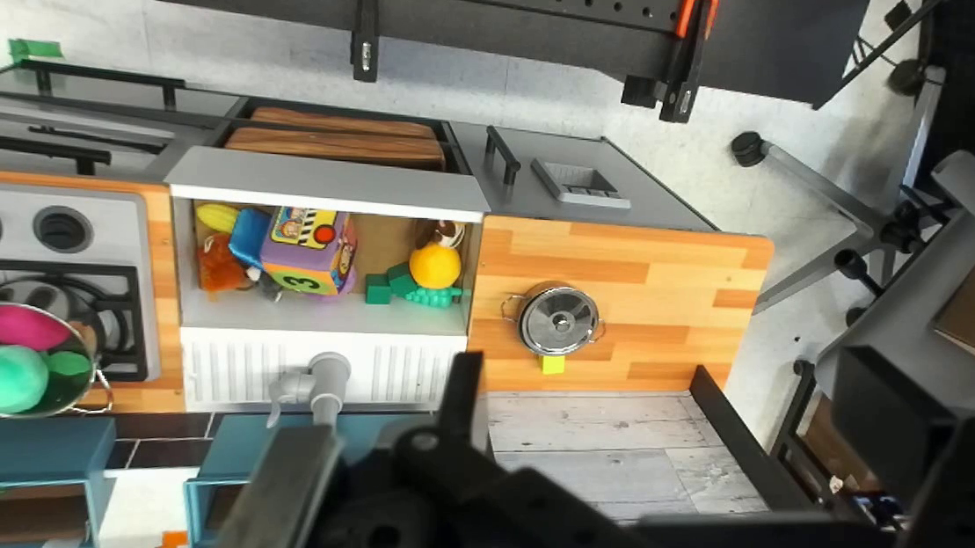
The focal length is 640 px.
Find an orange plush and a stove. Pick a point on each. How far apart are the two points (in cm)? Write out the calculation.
Orange plush: pixel (222, 266), depth ≈ 74.0 cm
Stove: pixel (113, 225), depth ≈ 63.3 cm
Offset in the image plane ≈ 6.0 cm
Depth offset = 74.0 - 63.3 = 10.7 cm
Total distance = sqrt(offset in the image plane^2 + depth offset^2) = sqrt(6.0^2 + 10.7^2) = 12.3 cm
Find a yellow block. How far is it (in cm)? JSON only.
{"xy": [551, 364], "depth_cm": 78.7}
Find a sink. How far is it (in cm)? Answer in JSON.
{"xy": [327, 178], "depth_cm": 72.7}
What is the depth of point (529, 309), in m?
0.74
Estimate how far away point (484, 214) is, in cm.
71.8
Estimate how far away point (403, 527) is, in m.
0.11
